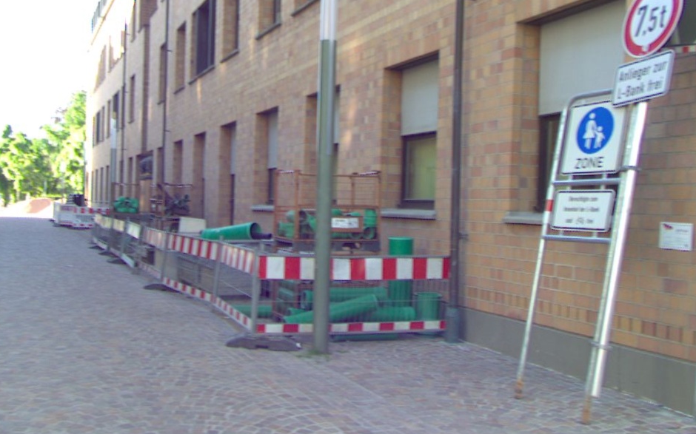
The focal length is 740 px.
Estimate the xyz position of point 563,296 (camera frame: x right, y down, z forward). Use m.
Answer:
(2.09, 0.76, 7.79)

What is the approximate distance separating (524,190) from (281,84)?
25.5ft

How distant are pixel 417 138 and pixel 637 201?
4.85 meters

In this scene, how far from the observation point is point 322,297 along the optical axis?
7.97 metres

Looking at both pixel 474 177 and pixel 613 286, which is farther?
pixel 474 177

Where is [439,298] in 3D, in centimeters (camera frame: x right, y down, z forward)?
(107, 96, 928)

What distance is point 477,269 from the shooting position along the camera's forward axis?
29.7ft

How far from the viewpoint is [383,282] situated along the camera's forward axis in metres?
9.64

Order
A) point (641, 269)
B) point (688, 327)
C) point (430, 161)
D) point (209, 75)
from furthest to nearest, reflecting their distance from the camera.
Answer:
point (209, 75), point (430, 161), point (641, 269), point (688, 327)

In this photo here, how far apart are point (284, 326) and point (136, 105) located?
86.6 ft

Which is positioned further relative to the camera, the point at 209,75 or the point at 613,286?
the point at 209,75

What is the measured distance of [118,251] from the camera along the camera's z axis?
1797 cm

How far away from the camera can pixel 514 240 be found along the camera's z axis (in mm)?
8470

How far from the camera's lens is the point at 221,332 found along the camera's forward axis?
8.55 metres

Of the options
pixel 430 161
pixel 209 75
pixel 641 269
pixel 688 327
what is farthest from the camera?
pixel 209 75

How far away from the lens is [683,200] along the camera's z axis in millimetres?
6579

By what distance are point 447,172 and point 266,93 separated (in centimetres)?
737

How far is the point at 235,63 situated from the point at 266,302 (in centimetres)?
954

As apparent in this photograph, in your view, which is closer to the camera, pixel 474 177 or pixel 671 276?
pixel 671 276

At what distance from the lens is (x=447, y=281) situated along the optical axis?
9.49 meters

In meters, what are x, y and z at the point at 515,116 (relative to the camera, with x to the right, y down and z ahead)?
(1.80, -1.07, 8.53)

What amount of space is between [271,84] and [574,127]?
32.7 ft

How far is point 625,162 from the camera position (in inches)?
243
